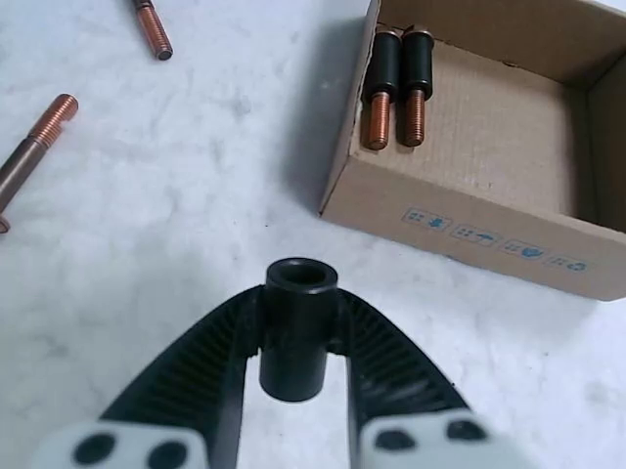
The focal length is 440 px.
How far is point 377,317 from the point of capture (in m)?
0.116

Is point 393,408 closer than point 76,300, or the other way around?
point 393,408

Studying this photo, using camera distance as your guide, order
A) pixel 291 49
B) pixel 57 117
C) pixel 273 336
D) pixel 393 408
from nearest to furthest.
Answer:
pixel 393 408, pixel 273 336, pixel 57 117, pixel 291 49

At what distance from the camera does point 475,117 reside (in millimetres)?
251

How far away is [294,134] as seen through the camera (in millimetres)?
224

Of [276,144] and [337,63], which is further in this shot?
[337,63]

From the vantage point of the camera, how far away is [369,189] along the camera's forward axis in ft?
0.578

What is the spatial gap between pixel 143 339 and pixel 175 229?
4.8cm

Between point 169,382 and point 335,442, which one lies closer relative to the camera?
point 169,382

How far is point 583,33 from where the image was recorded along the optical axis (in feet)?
0.807

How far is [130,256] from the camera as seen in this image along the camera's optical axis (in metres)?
0.182

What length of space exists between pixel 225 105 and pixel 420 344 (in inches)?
5.85

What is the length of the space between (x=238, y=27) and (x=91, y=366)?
0.615 feet

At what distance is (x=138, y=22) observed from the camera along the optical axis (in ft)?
0.764

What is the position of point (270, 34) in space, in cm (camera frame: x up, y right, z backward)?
(11.2, -2.9, -24.9)

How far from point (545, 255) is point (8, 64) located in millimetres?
262

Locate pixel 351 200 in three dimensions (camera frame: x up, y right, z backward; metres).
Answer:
(0.014, 0.013, -0.187)

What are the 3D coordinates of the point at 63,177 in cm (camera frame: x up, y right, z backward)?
(2.5, -11.1, -19.0)

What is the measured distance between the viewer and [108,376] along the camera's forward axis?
0.161 m

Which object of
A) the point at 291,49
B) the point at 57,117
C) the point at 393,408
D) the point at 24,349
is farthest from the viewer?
the point at 291,49

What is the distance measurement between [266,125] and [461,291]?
4.92 inches

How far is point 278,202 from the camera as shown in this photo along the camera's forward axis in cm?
20.6

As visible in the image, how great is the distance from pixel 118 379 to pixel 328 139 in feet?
0.472
